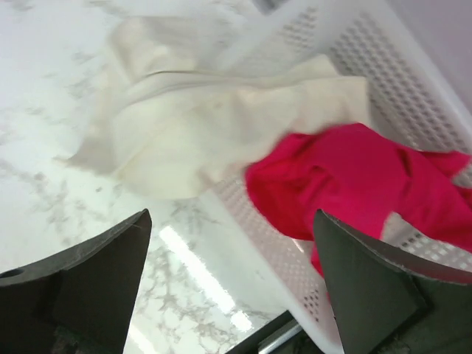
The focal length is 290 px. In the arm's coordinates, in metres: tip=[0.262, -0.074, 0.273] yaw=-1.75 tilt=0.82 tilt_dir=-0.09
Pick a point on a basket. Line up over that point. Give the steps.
Basket: at (369, 37)
Where the gripper would land: (248, 186)
Gap right in the image ≈ 0.132 m
Gap up in the image ≈ 0.163 m
Image right, in the arm's axes = (cos(yaw), sin(yaw)) = (cos(-1.75), sin(-1.75)) = (-0.178, -0.984)
Image up, in the arm's axes = (-sin(yaw), cos(yaw)) = (0.984, -0.178)
Move = gap right · image right + gap up · image up = 0.132 · (-0.178, -0.984) + 0.163 · (0.984, -0.178) = (0.137, -0.159) m
Target = tip + move = (0.262, -0.074) + (0.137, -0.159) = (0.399, -0.233) m
Distance to move = √(0.137² + (-0.159)²) = 0.210 m
Lined up to begin with (within 0.02 m)? 0.210 ≥ 0.02, so no
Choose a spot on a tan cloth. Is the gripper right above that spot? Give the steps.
Tan cloth: at (175, 128)
Where the gripper would land: (248, 186)
Gap right in the image ≈ -0.063 m
Gap up in the image ≈ 0.061 m
Image right, in the arm's axes = (cos(yaw), sin(yaw)) = (cos(-1.75), sin(-1.75)) = (-0.178, -0.984)
Image up, in the arm's axes = (-sin(yaw), cos(yaw)) = (0.984, -0.178)
Move = gap right · image right + gap up · image up = -0.063 · (-0.178, -0.984) + 0.061 · (0.984, -0.178) = (0.071, 0.051) m
Target = tip + move = (0.262, -0.074) + (0.071, 0.051) = (0.333, -0.023) m
Distance to move = √(0.071² + 0.051²) = 0.087 m
Lined up (within 0.02 m)? 0.087 ≥ 0.02, so no
